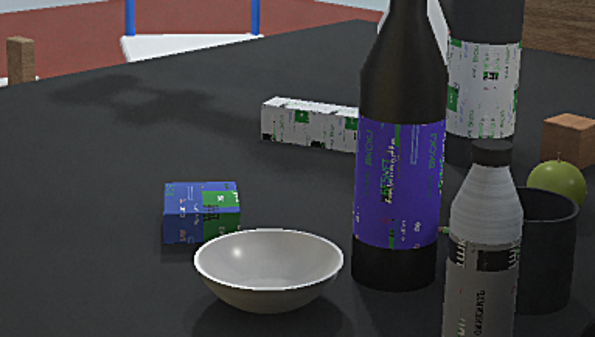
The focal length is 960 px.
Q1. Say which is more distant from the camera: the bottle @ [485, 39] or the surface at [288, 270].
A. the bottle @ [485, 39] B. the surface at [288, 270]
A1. A

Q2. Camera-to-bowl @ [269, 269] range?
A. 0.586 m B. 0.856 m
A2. B

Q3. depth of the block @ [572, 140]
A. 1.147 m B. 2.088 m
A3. A

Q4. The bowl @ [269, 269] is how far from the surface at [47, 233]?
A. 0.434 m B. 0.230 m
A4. B

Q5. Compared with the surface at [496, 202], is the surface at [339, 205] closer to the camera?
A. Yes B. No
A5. B

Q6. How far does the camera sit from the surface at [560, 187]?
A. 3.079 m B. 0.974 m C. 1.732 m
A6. B

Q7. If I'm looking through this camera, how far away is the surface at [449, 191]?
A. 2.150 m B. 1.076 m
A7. B

